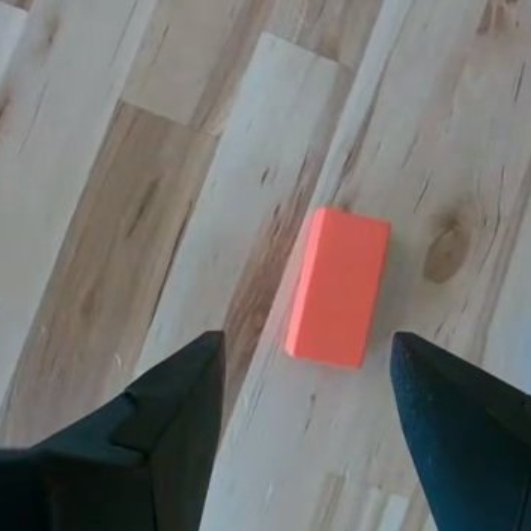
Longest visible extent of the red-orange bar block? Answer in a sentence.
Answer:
Lengthwise, the red-orange bar block comes in at around 59 millimetres.
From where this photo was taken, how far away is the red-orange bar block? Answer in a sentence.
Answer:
The image puts the red-orange bar block at a depth of 192 millimetres.
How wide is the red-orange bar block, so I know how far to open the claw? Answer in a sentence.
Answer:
A grasp on the red-orange bar block requires a jaw opening of about 31 millimetres.
